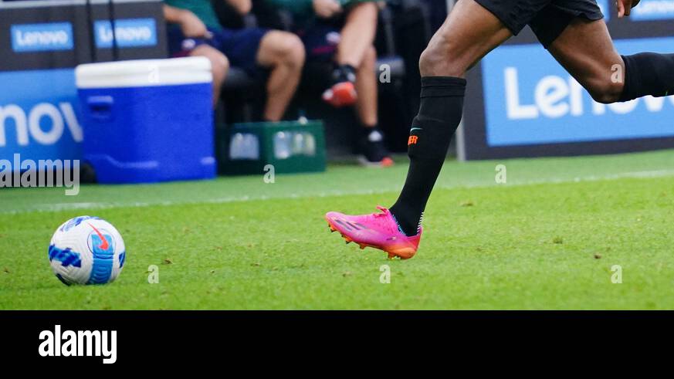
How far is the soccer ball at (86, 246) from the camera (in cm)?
608.6
